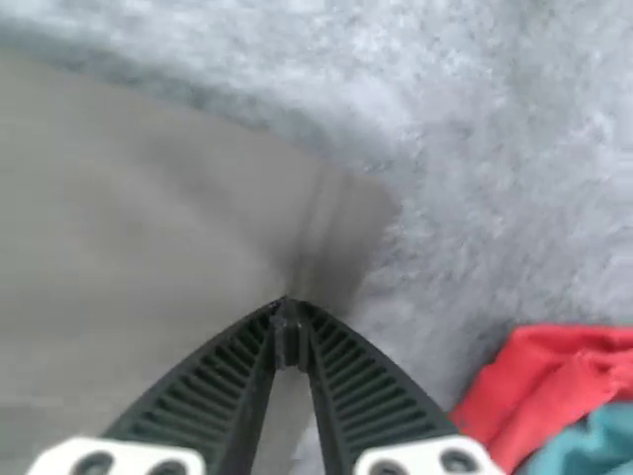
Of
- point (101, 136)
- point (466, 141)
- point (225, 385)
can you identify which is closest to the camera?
point (225, 385)

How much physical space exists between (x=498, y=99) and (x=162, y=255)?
118 mm

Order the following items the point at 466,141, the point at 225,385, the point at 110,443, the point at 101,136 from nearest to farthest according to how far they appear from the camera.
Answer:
the point at 110,443 → the point at 225,385 → the point at 101,136 → the point at 466,141

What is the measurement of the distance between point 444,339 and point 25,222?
0.454 feet

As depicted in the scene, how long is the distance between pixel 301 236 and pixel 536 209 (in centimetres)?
8.4

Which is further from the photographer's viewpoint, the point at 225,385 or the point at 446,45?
the point at 446,45

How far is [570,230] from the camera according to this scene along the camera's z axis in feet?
0.524

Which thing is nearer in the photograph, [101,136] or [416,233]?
[101,136]

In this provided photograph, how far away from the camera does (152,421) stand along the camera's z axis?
3.26 inches

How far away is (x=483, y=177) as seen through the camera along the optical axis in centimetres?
15.1

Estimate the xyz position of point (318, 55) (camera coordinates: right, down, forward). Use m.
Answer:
(-0.002, -0.056, 0.136)

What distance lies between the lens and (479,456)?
74mm

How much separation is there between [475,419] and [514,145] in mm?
94

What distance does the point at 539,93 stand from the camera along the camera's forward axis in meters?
0.149

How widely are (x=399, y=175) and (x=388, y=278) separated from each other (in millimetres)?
35

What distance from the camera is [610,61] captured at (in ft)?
0.496

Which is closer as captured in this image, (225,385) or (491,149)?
(225,385)

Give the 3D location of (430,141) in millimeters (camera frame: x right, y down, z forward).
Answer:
(34, -32, 146)

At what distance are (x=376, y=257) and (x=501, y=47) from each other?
7.9cm

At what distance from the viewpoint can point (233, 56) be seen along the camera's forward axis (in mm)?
133

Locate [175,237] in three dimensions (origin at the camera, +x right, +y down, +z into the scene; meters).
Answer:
(-0.045, 0.000, 0.133)

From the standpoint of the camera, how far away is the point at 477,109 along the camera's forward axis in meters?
0.146

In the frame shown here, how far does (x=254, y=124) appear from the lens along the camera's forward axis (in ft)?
0.449
